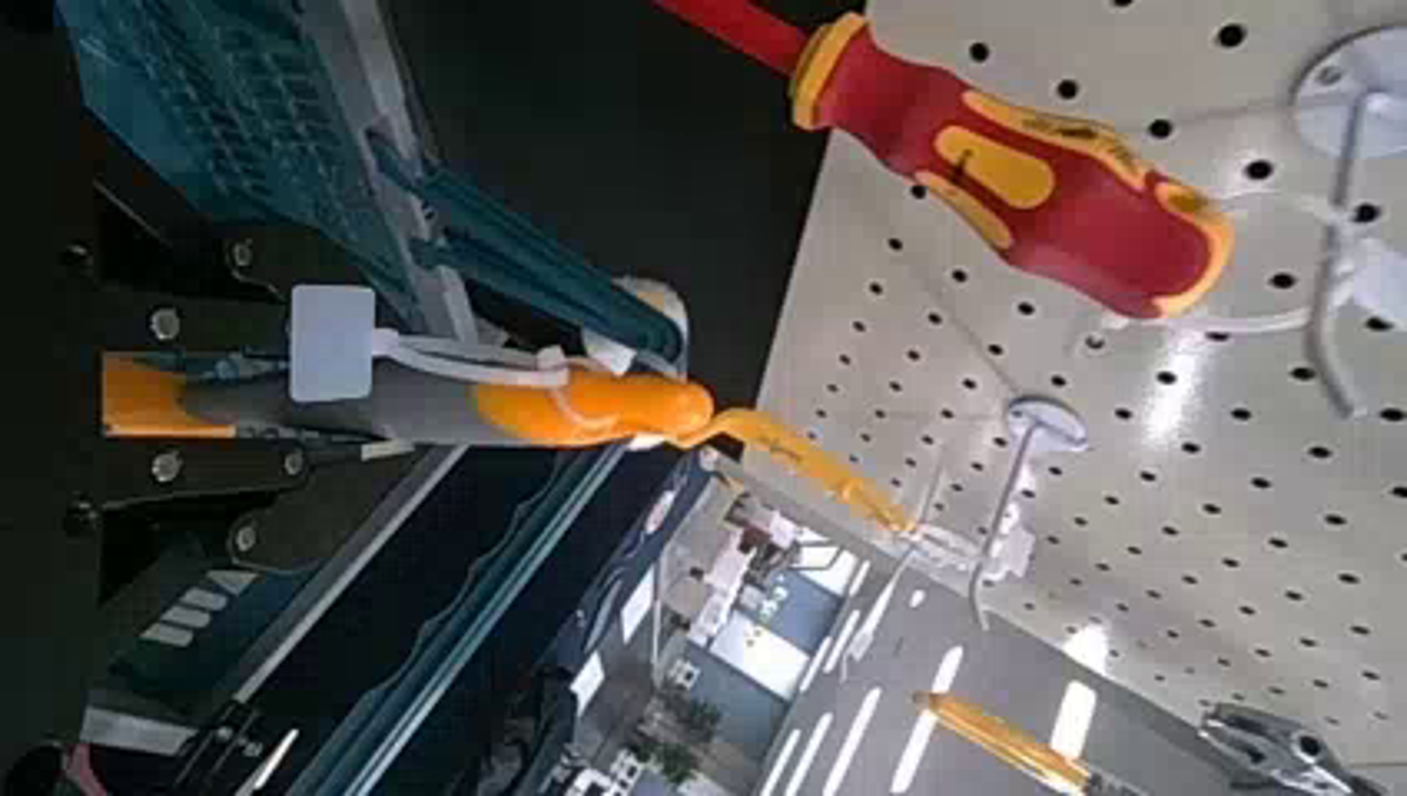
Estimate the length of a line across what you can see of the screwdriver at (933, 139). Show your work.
Real size ~ 11.0 cm
Endpoints: (762, 62), (1222, 269)
Size in pixels = sqrt((1222 - 762)**2 + (269 - 62)**2) = 504 px
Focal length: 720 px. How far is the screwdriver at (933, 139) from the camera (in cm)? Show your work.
Distance = focal length * real size / size in pixels = 720 * 11.0 / 504 = 15.7 cm
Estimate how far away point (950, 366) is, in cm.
33.4
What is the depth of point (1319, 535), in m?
0.292
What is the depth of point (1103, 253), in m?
0.151
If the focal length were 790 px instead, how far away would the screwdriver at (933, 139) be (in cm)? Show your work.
Distance = focal length * real size / size in pixels = 790 * 11.0 / 504 = 17.2 cm
